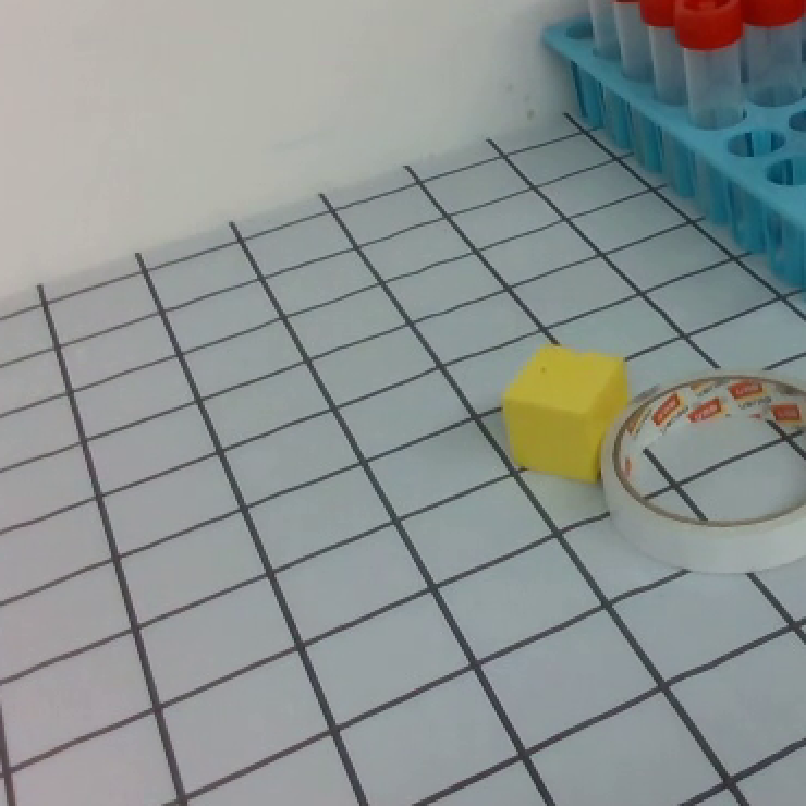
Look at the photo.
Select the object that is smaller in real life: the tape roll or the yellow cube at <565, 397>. the yellow cube
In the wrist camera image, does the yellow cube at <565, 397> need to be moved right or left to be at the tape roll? right
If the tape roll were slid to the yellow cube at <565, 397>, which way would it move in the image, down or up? up
